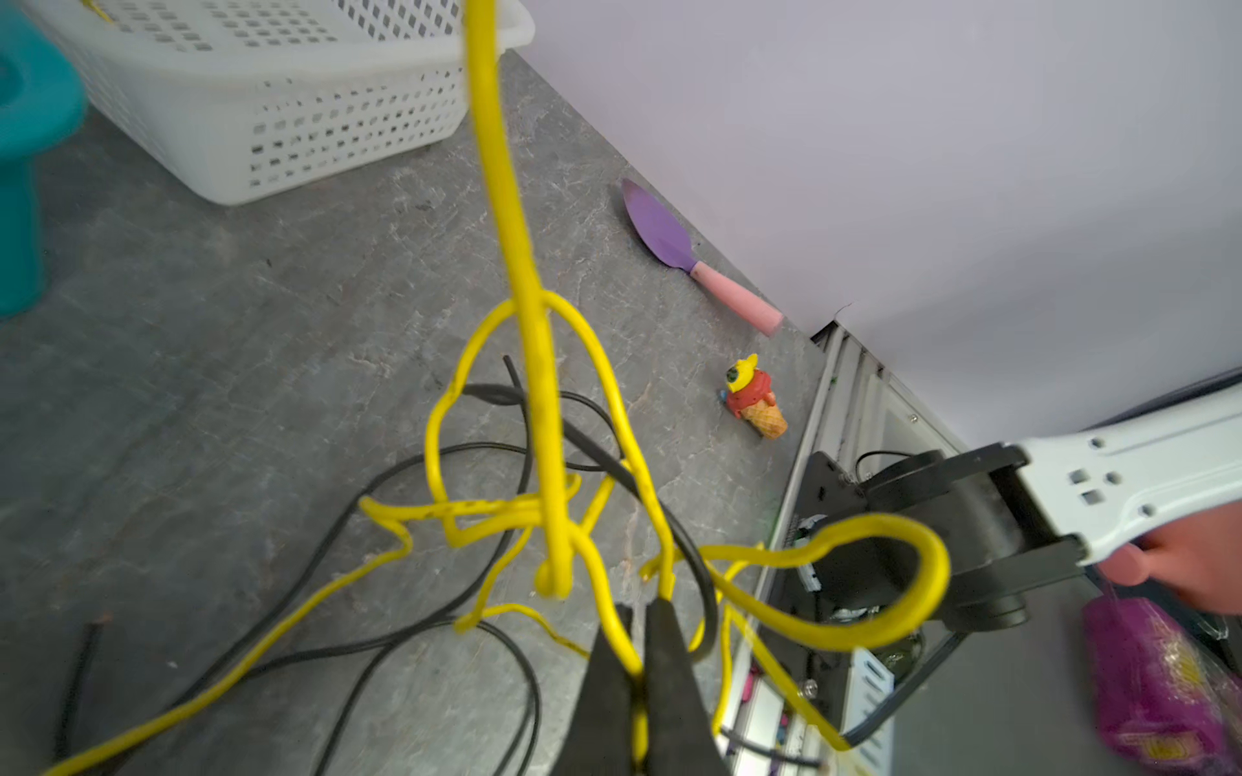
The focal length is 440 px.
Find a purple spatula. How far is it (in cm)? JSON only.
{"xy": [662, 233], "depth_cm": 45.2}
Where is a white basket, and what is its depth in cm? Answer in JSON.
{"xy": [265, 95], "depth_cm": 19.9}
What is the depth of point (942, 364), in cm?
52.9
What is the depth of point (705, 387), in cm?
38.1
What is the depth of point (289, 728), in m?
0.170
